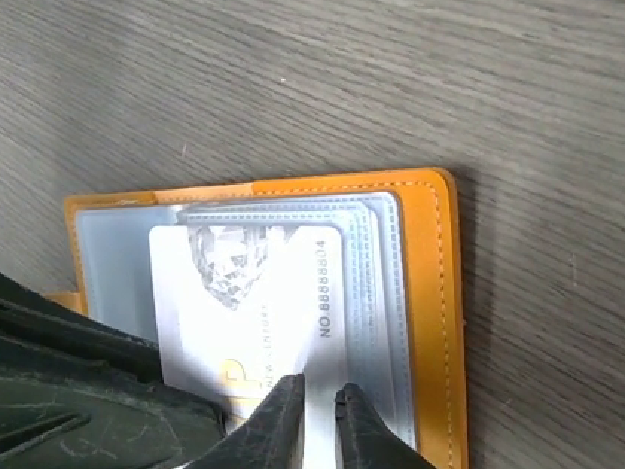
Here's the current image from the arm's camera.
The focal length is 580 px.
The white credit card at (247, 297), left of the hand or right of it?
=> The white credit card at (247, 297)? left.
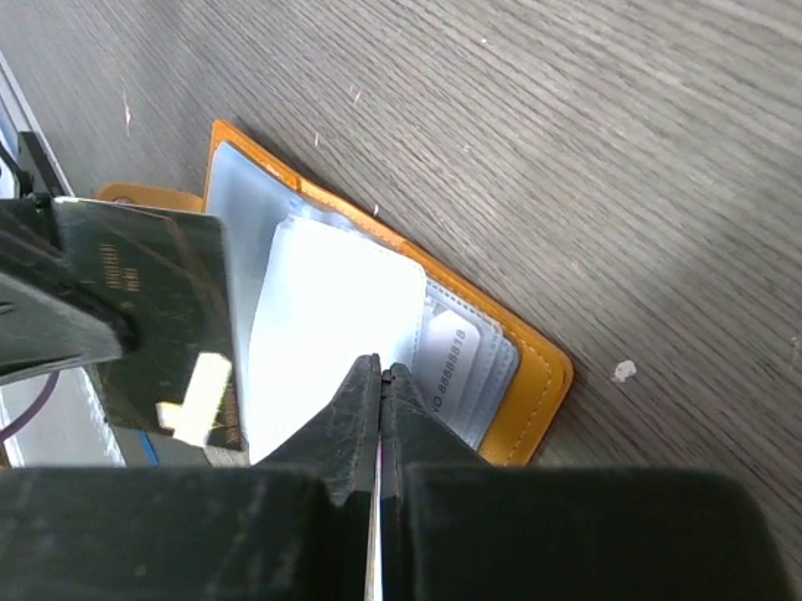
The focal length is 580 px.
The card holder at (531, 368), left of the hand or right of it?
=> The card holder at (531, 368)? right.
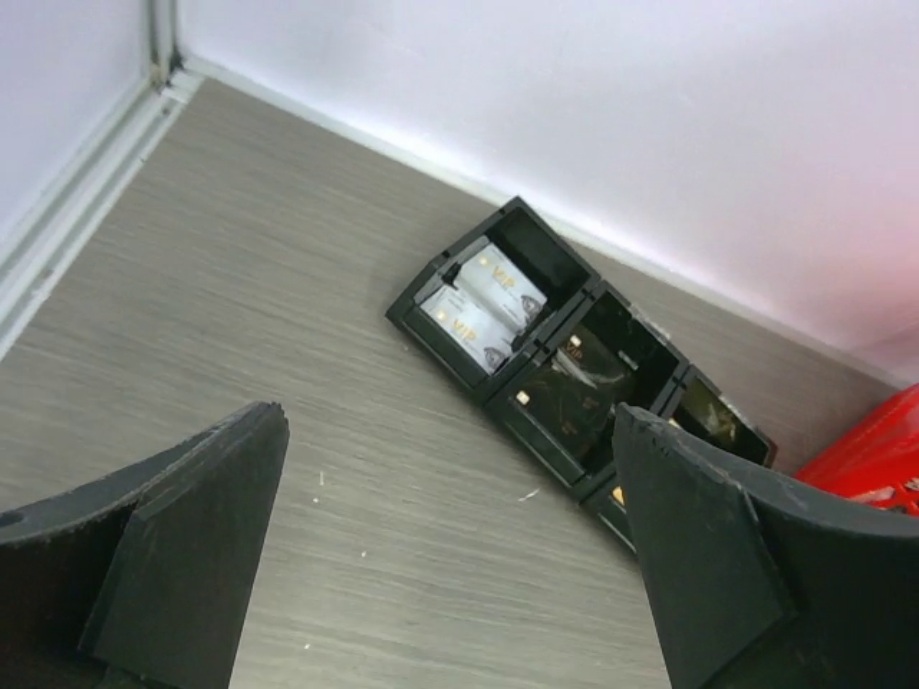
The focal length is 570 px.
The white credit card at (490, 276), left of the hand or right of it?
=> The white credit card at (490, 276)? right.
